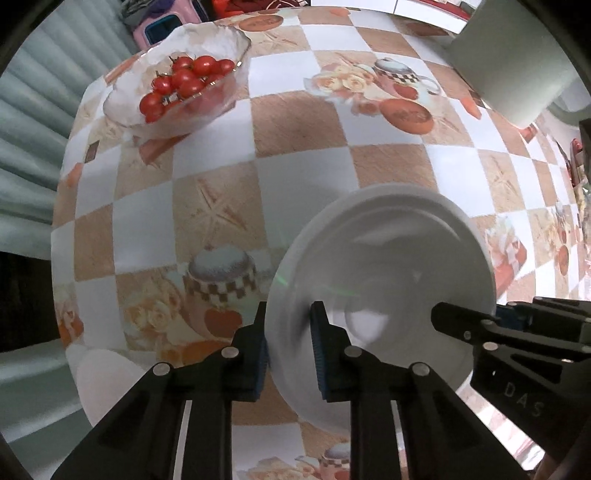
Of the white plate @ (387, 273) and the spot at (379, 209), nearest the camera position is the spot at (379, 209).
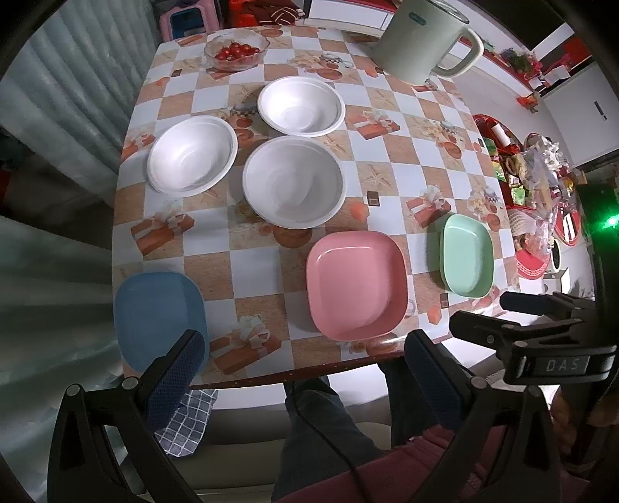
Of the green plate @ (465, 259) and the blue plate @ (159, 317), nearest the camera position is the blue plate.
